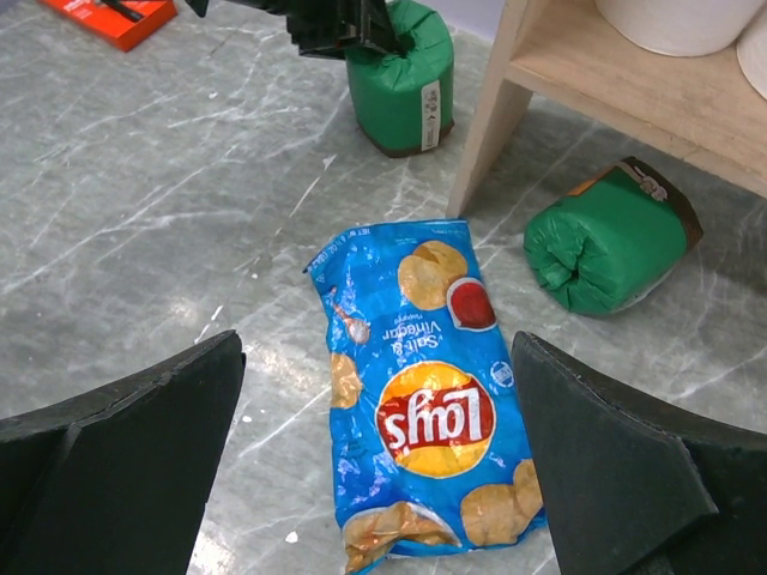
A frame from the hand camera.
If the gripper's lateral error is its position minus the white roll at <666, 26>'s, with leftward positive in the camera view, is that error negative or positive? positive
Would nudging the green-wrapped paper towel roll at <611, 240> a little to the right in the camera's view make the gap between the green-wrapped paper towel roll at <611, 240> and the gripper smaller or larger? larger
